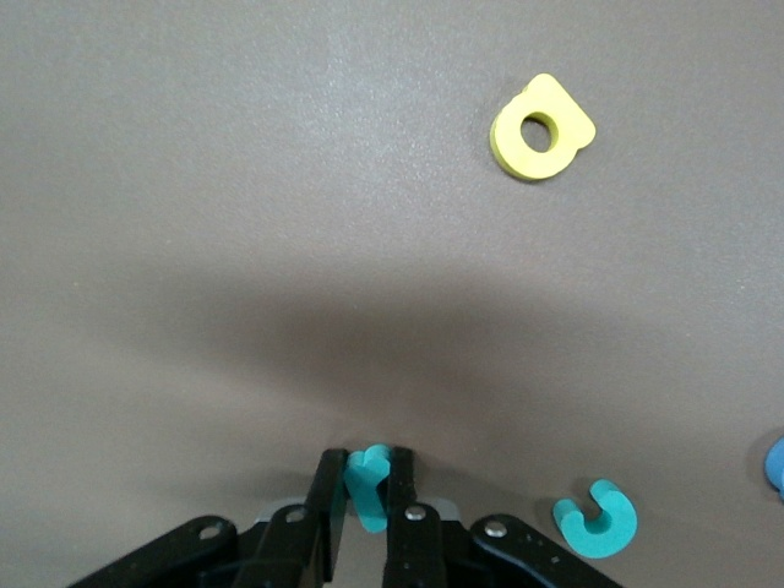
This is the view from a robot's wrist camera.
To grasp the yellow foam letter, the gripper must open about 27 millimetres.
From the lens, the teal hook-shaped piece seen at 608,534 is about 155 millimetres away.
